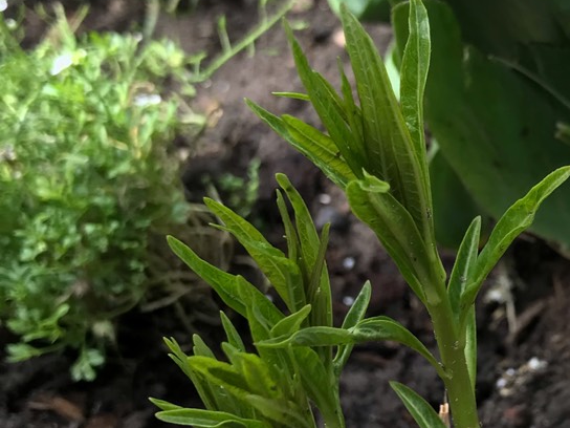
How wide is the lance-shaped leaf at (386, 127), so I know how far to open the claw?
Approximately 13 mm.

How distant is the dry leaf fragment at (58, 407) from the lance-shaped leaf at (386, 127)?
About 186 mm.

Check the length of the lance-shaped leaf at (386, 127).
Looks like 50 mm.

